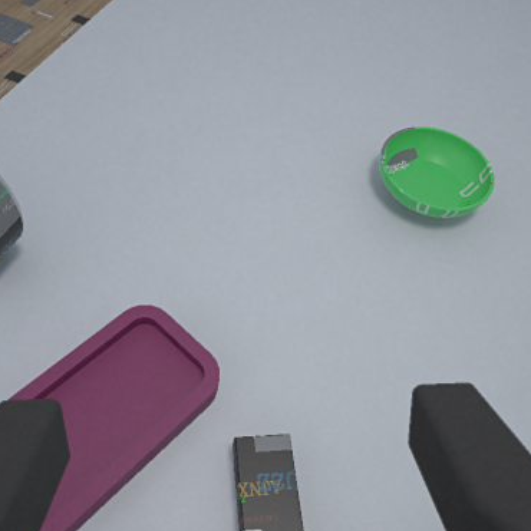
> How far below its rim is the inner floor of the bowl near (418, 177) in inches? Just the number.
0.7
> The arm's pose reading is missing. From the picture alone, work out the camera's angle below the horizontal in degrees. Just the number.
54
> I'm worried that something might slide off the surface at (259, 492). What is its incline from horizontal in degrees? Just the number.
0
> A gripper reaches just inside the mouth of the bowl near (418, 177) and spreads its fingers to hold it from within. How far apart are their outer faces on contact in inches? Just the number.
3.0
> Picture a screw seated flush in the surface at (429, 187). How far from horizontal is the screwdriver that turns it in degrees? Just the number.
90
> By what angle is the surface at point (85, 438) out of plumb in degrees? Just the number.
90
